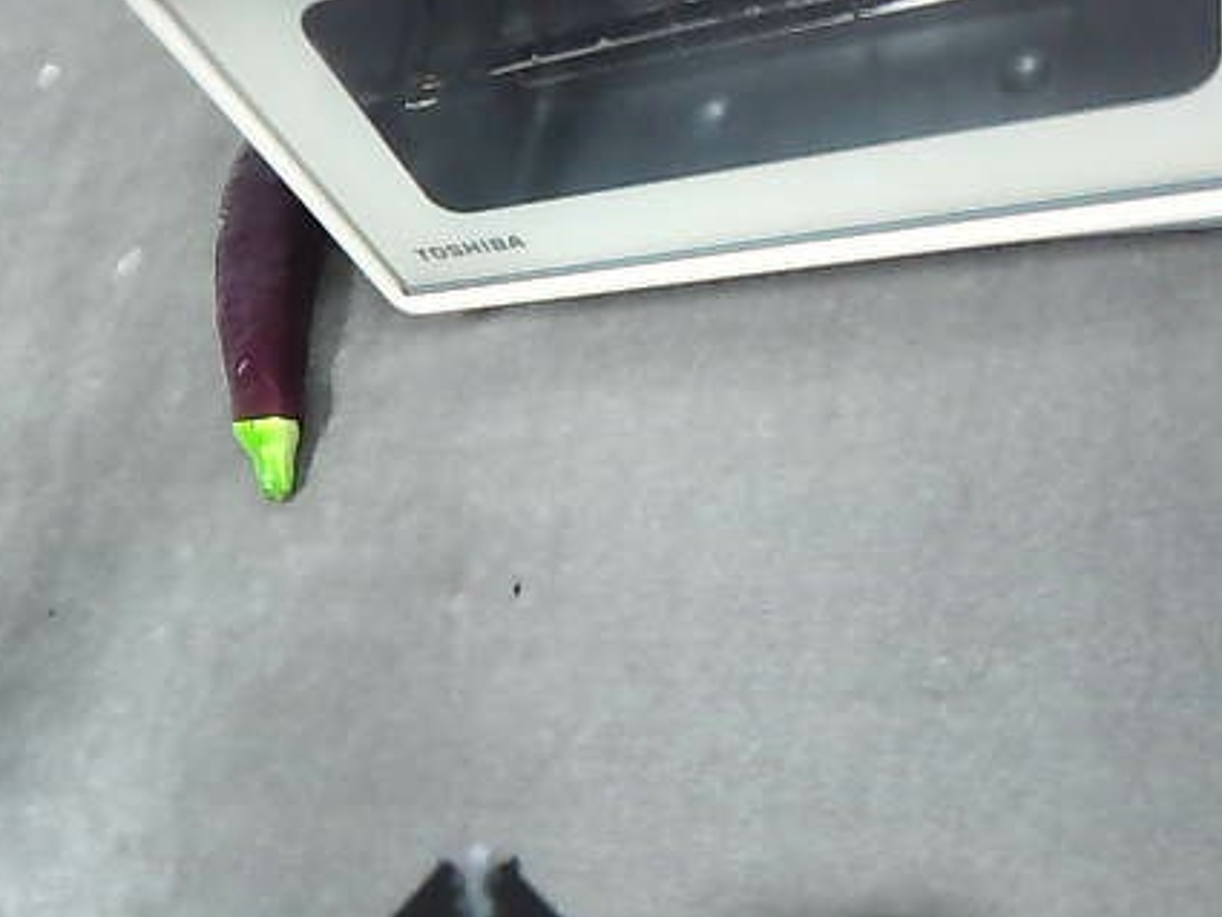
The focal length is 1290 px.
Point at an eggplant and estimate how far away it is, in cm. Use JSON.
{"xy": [268, 254], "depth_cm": 50.2}
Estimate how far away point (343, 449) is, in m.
0.492
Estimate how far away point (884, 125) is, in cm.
34.7
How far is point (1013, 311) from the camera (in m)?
0.392
